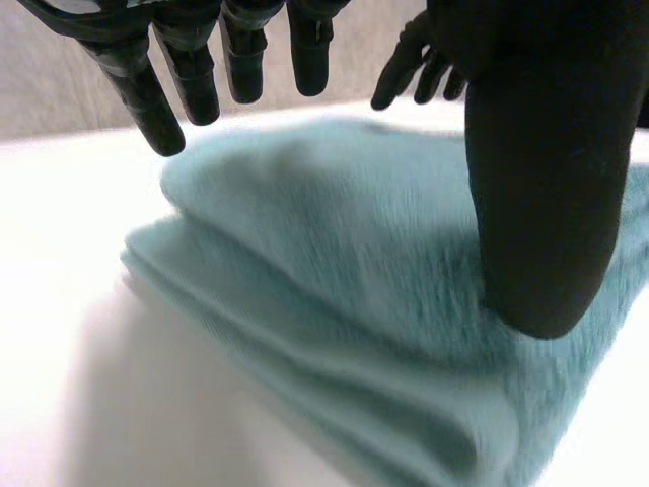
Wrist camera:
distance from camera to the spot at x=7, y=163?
47.2 cm
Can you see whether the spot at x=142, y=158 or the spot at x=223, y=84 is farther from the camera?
The spot at x=223, y=84
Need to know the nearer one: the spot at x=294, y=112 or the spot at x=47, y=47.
The spot at x=47, y=47
